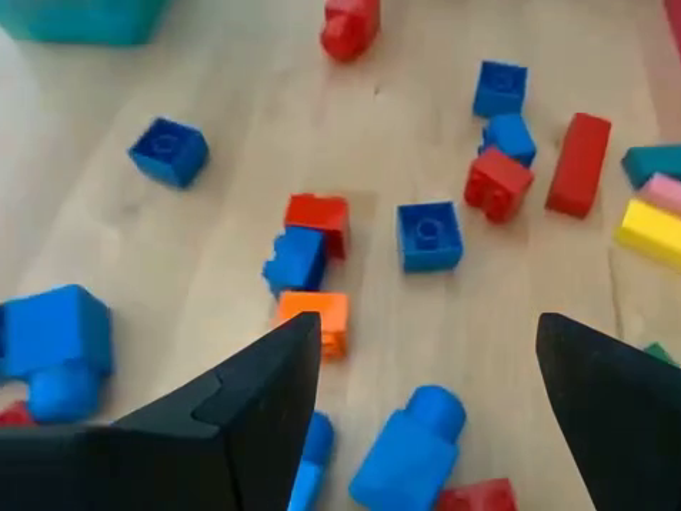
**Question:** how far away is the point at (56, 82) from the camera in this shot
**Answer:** Roughly 354 millimeters

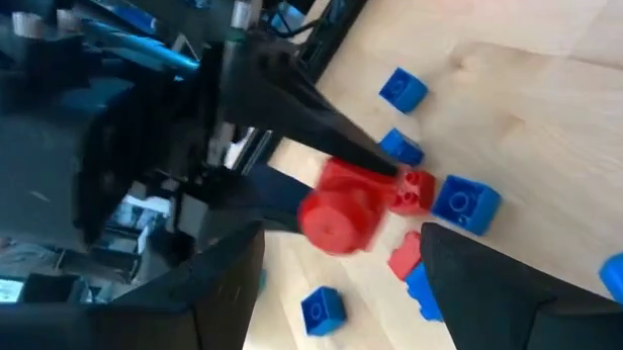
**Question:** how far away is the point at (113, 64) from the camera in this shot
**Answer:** Roughly 128 millimeters

